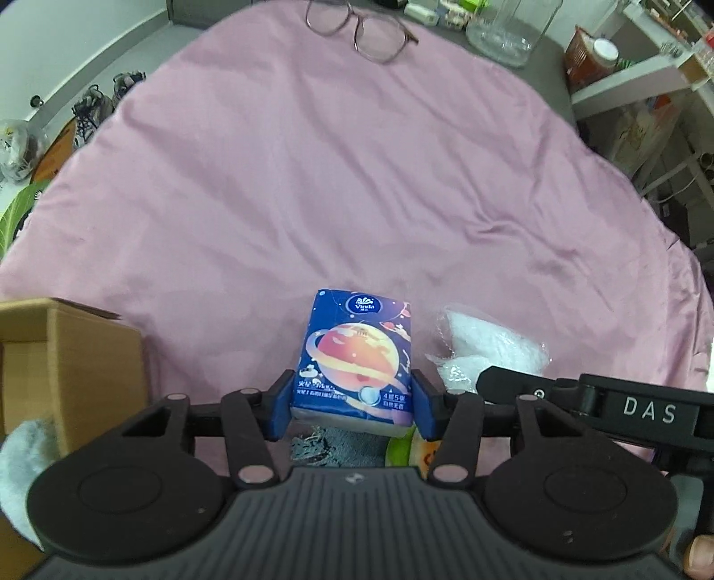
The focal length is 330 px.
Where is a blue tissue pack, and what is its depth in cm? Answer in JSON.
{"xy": [353, 381], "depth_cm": 12.9}
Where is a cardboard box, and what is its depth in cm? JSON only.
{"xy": [78, 363], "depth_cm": 9.7}
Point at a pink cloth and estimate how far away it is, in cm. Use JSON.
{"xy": [273, 166], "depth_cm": 22.3}
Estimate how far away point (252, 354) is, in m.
0.19
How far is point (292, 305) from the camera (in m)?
0.20
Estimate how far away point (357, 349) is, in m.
0.14
